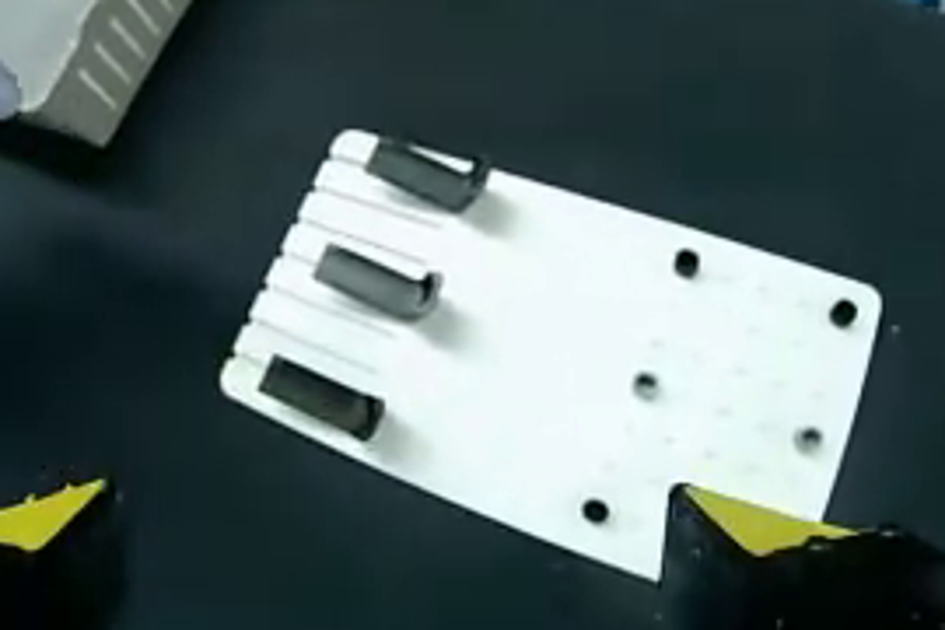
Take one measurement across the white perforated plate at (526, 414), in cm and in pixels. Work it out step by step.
Real size ≈ 15.9 cm
Edges: (499, 520), (598, 202)
Size in the image = √((598 - 499)² + (520 - 202)²) = 333 px
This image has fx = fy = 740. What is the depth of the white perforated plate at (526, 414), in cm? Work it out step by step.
Distance from the camera = focal length · real size / size in the image = 740 · 15.9 / 333 = 35.3 cm
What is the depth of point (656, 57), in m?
0.387
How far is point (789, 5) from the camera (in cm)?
37.5
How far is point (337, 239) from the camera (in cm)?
38.9
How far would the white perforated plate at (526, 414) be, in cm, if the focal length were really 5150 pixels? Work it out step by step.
Distance from the camera = focal length · real size / size in the image = 5150 · 15.9 / 333 = 245.9 cm
